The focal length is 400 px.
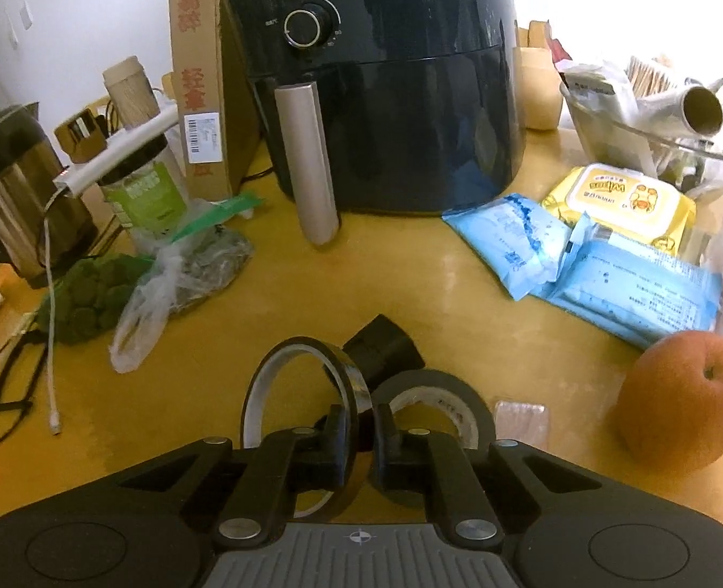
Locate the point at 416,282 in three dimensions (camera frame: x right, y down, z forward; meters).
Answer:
(0.042, -0.009, 0.310)

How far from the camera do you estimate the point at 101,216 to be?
573 millimetres

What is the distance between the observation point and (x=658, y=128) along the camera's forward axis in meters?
0.224

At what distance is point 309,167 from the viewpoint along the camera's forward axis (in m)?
0.283

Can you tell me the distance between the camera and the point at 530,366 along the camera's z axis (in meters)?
0.237

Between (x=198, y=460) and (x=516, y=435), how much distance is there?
0.177 meters

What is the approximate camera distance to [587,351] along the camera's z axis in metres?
0.234

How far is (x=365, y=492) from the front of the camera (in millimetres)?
201

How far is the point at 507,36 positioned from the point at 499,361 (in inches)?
10.84

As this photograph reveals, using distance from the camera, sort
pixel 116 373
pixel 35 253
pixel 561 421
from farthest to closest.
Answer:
pixel 35 253
pixel 116 373
pixel 561 421

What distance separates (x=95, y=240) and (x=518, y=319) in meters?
0.578

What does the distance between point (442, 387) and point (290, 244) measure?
0.228 m

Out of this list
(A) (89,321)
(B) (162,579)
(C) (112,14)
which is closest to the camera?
(B) (162,579)

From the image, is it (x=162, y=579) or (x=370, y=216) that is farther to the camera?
(x=370, y=216)

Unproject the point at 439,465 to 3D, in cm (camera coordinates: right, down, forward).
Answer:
(1.7, 3.6, 7.8)

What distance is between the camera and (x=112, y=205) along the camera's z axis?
392mm

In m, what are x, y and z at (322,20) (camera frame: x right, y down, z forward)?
(-0.027, -0.196, 0.238)

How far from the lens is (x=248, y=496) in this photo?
63mm

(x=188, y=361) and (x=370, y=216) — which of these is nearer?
(x=188, y=361)

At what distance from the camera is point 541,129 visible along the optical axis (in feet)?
1.528

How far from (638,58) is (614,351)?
34.5cm

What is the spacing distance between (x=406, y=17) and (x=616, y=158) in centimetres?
21.8

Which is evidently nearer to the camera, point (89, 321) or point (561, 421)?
point (561, 421)
